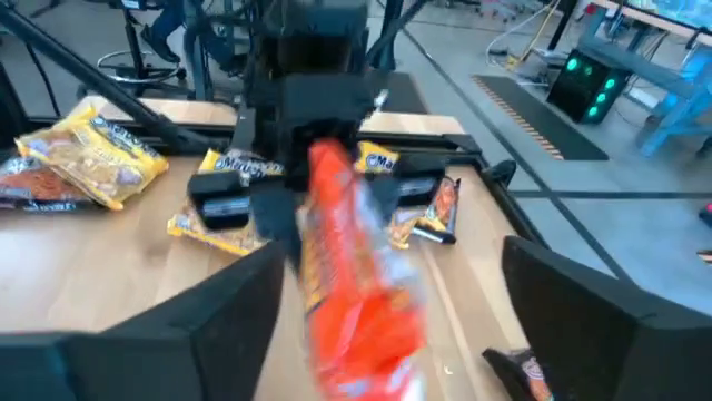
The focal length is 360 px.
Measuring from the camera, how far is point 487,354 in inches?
14.33

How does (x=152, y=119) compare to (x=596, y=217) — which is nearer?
(x=152, y=119)

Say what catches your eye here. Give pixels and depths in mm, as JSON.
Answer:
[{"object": "packet", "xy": [356, 267], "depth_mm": 126}]

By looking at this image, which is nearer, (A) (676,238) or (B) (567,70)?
(A) (676,238)

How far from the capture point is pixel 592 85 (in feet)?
8.507

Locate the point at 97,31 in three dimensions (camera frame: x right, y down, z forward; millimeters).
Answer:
(-1961, -1277, 2714)

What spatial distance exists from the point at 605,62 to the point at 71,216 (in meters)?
3.104

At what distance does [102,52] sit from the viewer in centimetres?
244.2

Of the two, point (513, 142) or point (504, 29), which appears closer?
point (513, 142)

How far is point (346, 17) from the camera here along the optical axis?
0.242 metres

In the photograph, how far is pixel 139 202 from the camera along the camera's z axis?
47.9 centimetres

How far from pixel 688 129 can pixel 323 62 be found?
3.194 metres

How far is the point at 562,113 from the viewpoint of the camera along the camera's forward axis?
285.6 centimetres

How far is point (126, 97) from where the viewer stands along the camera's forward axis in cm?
50.2

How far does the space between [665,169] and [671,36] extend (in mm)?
974

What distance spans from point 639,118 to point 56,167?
134.94 inches

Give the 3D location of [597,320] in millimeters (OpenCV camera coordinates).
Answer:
(46, 23, 69)

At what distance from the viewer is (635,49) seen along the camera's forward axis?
2.795m
